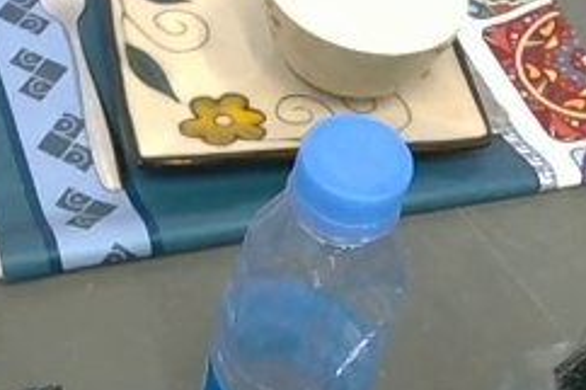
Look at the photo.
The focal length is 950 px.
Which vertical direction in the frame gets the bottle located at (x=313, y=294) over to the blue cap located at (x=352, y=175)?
up

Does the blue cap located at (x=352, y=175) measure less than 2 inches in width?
yes

